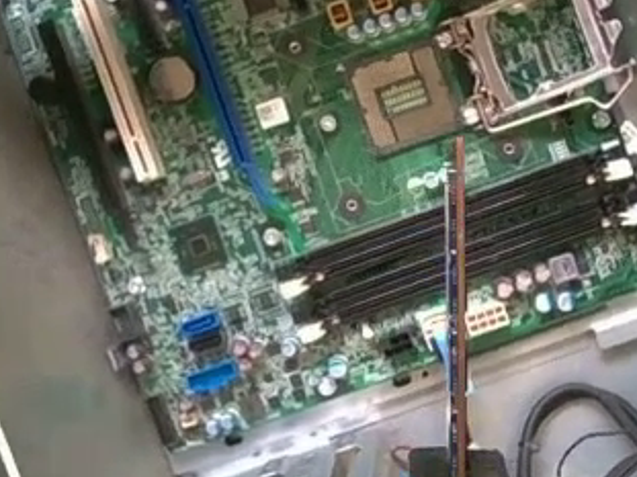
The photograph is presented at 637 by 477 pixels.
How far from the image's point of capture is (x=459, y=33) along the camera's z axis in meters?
0.350

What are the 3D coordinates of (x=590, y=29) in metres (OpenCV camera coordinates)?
(0.114, -0.087, 0.327)

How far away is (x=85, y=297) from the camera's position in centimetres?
36.4

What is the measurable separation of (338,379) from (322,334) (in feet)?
0.074

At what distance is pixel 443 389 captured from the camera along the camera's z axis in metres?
0.380

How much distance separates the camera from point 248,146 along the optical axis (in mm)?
365

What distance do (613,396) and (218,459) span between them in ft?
0.617

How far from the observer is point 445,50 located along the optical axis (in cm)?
35.5

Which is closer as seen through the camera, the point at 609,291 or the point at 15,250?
the point at 15,250

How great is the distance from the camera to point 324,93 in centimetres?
36.4

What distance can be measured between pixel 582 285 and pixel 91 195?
226 millimetres

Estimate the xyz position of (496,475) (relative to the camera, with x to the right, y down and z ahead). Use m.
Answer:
(0.034, 0.045, 0.153)

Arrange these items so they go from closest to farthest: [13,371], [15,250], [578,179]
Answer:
[13,371] → [15,250] → [578,179]

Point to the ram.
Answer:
(455,320)

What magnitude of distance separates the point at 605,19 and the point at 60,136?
0.245 metres

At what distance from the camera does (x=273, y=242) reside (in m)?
0.369

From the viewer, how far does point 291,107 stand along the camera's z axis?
0.366 m

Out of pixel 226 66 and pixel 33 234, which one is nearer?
pixel 33 234
